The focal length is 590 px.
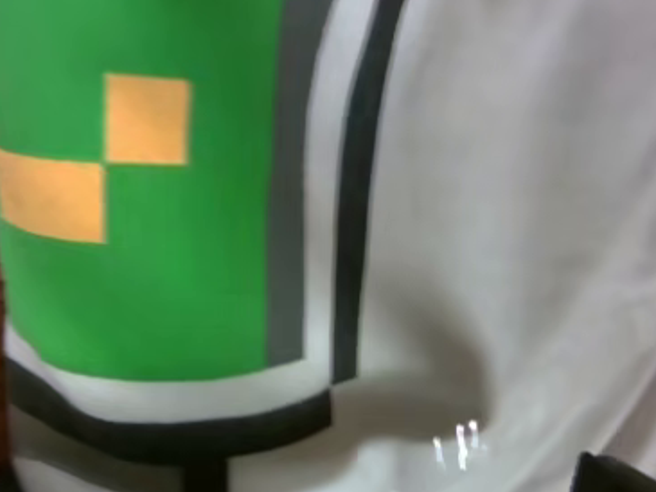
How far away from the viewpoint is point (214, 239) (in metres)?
0.070

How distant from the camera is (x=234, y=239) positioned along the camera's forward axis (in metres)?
0.072

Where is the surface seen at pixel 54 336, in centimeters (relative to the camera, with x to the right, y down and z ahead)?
(-3.3, 1.1, 7.0)

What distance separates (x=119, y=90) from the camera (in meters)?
0.062

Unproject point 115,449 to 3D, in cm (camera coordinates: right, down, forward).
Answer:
(-2.8, 2.7, 7.6)

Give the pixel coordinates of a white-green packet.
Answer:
(475, 214)

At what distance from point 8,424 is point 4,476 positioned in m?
0.016

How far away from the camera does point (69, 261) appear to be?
66mm

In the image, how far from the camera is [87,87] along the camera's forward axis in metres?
0.061

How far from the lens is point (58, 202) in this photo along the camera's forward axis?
0.065m

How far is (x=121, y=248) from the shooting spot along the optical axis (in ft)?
0.218

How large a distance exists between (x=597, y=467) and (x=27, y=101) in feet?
0.300

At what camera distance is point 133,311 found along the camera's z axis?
0.227ft
